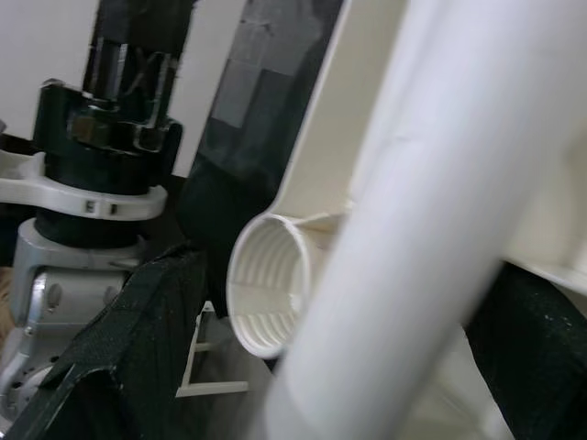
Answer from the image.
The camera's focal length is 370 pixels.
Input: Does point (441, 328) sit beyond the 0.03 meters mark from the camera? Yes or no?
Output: Yes
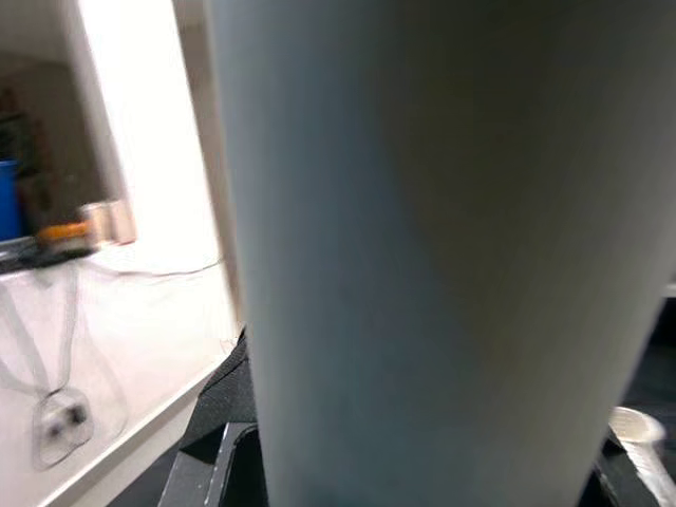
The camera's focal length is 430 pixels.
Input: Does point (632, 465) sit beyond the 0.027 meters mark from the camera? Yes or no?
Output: Yes
